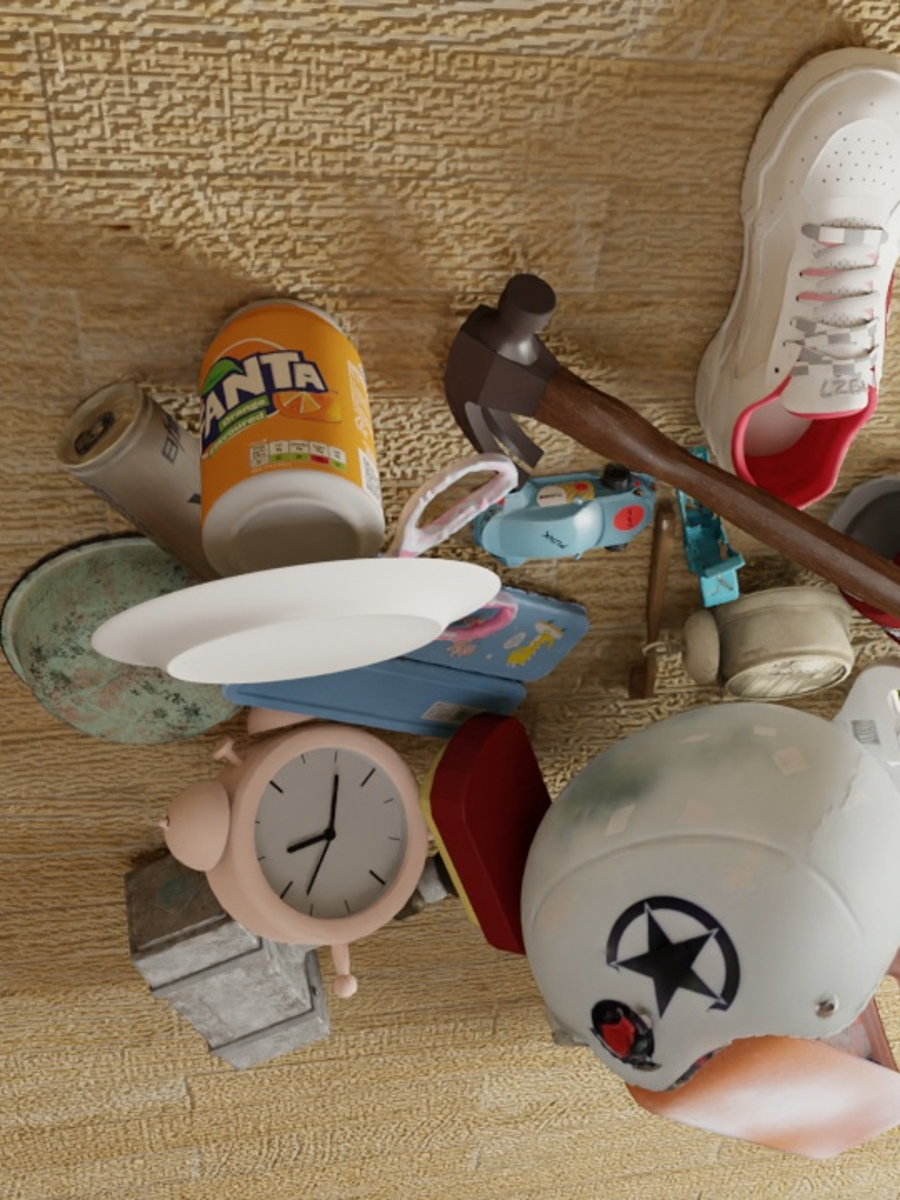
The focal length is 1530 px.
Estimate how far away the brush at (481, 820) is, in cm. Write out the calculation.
Edges: (523, 724), (487, 942)
Real size parallel to the image plane: about 14.0 cm
Size in the image = sqrt((523 - 487)^2 + (942 - 724)^2) = 221 px
Depth = focal length * real size / size in the image = 1530 * 14.0 / 221 = 96.9 cm
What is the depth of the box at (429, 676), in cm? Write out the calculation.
Edges: (280, 711), (578, 604)
Real size parallel to the image plane: about 18.4 cm
Size in the image = sqrt((578 - 280)^2 + (711 - 604)^2) = 317 px
Depth = focal length * real size / size in the image = 1530 * 18.4 / 317 = 88.8 cm
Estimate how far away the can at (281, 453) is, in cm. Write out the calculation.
Edges: (283, 298), (283, 567)
Real size parallel to the image plane: about 12.6 cm
Size in the image = 567 - 298 = 269 px
Depth = focal length * real size / size in the image = 1530 * 12.6 / 269 = 71.7 cm
